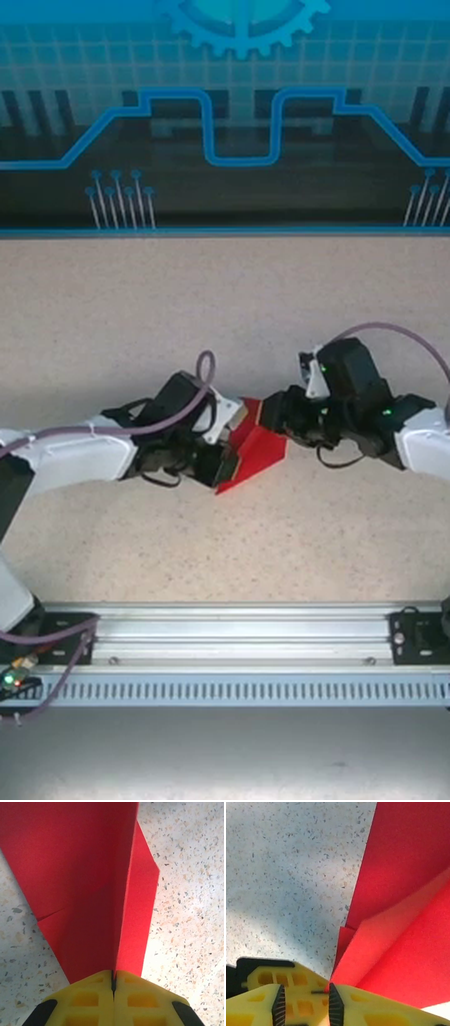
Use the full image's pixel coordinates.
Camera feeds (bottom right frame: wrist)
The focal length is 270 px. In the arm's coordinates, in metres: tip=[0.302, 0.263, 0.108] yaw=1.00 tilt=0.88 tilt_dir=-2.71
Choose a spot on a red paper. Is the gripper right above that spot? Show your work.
Red paper: at (438, 917)
Spot straight below the gripper: (422, 950)
Offset right in the image ~ 0.009 m
Offset up in the image ~ 0.021 m
Image right, in the arm's axes = (cos(yaw), sin(yaw)) = (cos(1.00), sin(1.00)) = (0.540, 0.841)
Image up, in the arm's axes = (-sin(yaw), cos(yaw)) = (-0.841, 0.540)
Move = offset right * image right + offset up * image up = 0.009 * (0.540, 0.841) + 0.021 * (-0.841, 0.540) = (-0.013, 0.019) m
Target = tip + move = (0.302, 0.263) + (-0.013, 0.019) = (0.289, 0.282) m
Length of the move = sqrt((-0.013)**2 + 0.019**2) = 0.023 m
Lined up (within 0.02 m)? 0.023 >= 0.02, so no
